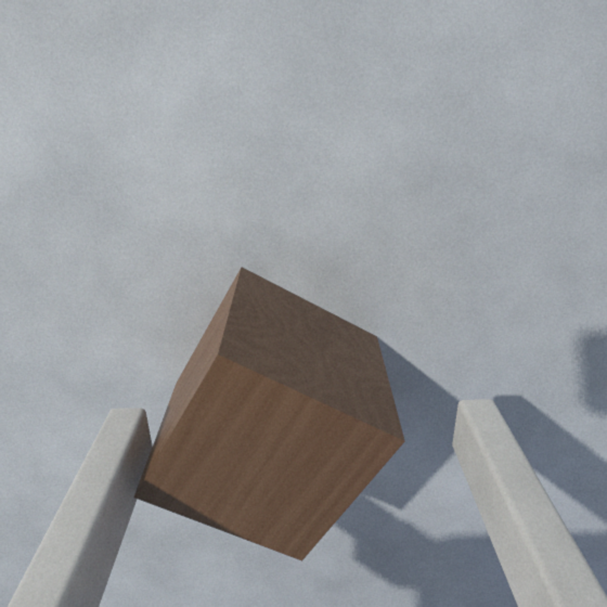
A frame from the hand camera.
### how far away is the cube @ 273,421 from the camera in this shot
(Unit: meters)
Approximately 0.136m

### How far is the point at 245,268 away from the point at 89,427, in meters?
Approximately 0.099m

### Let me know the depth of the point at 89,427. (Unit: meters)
Approximately 0.209m

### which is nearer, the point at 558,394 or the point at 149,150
The point at 149,150

